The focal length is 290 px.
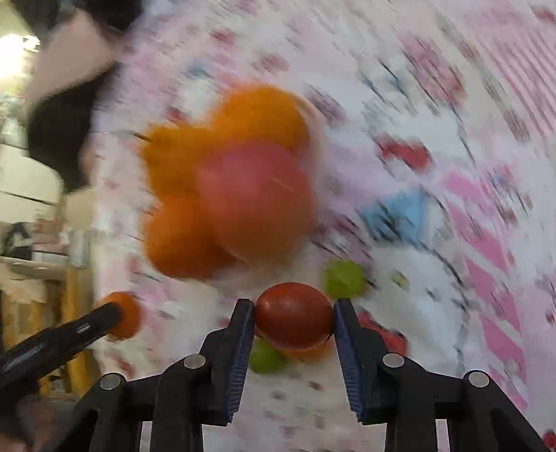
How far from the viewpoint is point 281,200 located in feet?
0.535

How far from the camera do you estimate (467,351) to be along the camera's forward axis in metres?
0.146

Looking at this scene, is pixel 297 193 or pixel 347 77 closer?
pixel 297 193

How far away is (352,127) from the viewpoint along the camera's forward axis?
23.3 cm

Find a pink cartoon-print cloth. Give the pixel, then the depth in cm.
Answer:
(516, 156), 14.9 cm

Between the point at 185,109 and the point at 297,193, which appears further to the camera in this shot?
the point at 185,109

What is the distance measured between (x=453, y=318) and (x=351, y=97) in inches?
7.97

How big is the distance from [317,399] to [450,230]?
0.522ft

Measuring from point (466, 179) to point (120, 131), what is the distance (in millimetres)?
526

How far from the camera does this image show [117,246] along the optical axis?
0.381 metres

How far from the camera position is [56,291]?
130.2 centimetres

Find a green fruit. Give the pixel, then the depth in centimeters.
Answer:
[265, 356], 20.4 centimeters

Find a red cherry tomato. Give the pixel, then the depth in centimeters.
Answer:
[292, 314], 10.7 centimeters

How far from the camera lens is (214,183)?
0.165 m

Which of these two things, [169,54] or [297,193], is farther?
[169,54]

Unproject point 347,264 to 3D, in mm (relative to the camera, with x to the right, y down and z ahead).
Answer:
(47, 26, 191)

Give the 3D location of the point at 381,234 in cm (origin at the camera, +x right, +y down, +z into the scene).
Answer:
(7.3, 0.6, 19.6)

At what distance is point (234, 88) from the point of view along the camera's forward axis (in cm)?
32.3

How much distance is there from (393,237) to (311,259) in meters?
0.069

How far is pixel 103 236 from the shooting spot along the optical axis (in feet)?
1.351
